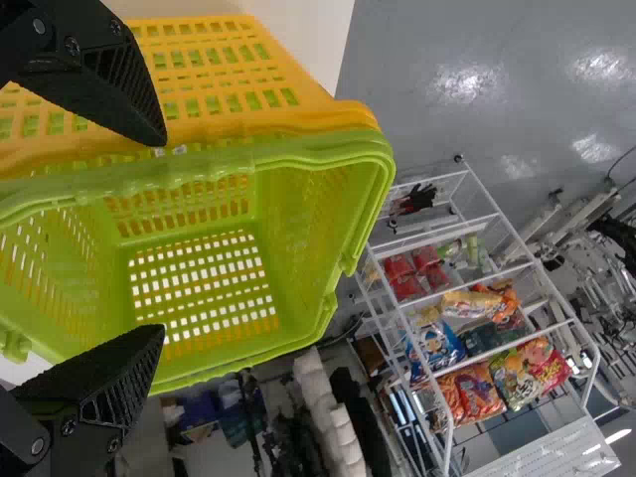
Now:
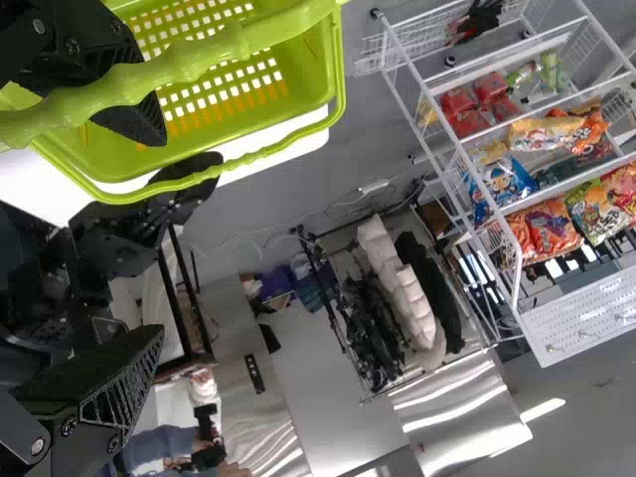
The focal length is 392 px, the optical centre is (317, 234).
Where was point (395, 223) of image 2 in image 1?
[330, 355]
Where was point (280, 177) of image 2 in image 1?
hidden
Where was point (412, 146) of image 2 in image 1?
[354, 288]
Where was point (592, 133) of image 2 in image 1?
[508, 307]
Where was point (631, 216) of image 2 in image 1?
[543, 385]
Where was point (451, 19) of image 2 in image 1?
[395, 197]
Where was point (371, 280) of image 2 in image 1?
[302, 417]
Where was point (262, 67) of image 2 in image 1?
[261, 301]
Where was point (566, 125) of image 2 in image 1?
[487, 301]
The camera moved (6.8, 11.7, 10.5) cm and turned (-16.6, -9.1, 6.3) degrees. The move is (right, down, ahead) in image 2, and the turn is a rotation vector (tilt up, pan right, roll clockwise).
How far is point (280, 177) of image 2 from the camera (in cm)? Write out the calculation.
In image 1: hidden, so can't triangulate
Estimated depth ≈ 264.0 cm
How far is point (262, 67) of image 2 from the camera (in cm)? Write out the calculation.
In image 1: (261, 301)
Lens distortion: small
Corrected for the turn = (261, 301) rotated by (16.6, 9.1, -6.3) degrees = (325, 189)
Disparity in y = 189 - 67 = 122 px
Pixels from centre = 189 - 234 = -45 px
Depth = (focal length · move down - pixels from centre · move ahead) / disparity = (392 · 11.7 - (-45) · 10.5) / 122 = (4586.4 - (-472.5)) / 122 = 5058.9 / 122 = 41.5 cm
